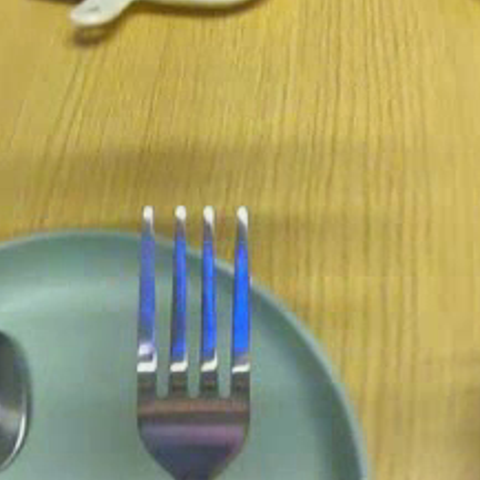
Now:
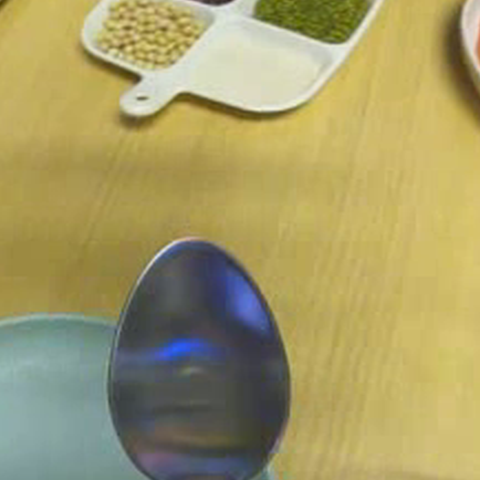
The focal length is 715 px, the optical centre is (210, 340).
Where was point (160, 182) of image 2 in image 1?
[129, 92]
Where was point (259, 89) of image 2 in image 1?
out of view
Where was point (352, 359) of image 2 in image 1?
[394, 234]
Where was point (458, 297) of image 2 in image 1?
out of view
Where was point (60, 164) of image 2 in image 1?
[15, 95]
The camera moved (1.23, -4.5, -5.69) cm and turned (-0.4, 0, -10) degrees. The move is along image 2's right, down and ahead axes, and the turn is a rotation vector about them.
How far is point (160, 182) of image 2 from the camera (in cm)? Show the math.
In image 1: (129, 92)
Lens distortion: too large to triangulate
Estimated depth ~ 37.0 cm
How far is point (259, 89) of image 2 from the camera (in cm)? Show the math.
In image 1: out of view, so can't triangulate
Estimated depth ~ 37.9 cm
